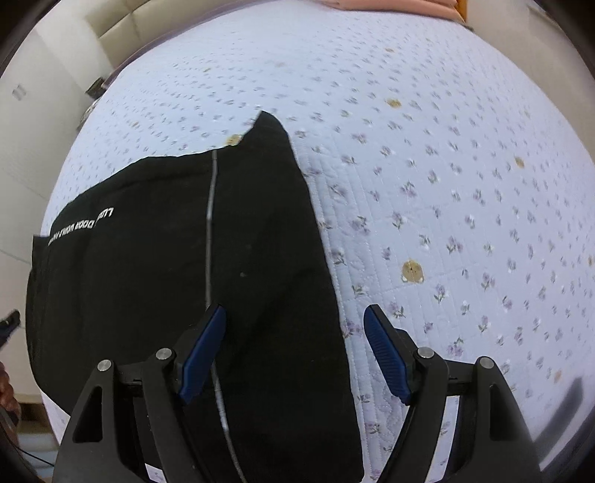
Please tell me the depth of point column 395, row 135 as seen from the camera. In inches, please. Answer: 9.4
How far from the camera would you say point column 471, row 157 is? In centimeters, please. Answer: 21.3
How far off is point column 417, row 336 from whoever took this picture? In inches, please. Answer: 6.7
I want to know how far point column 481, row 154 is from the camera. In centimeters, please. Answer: 21.0
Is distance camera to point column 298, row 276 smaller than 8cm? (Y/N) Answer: N
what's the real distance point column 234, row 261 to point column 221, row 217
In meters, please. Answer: 0.039
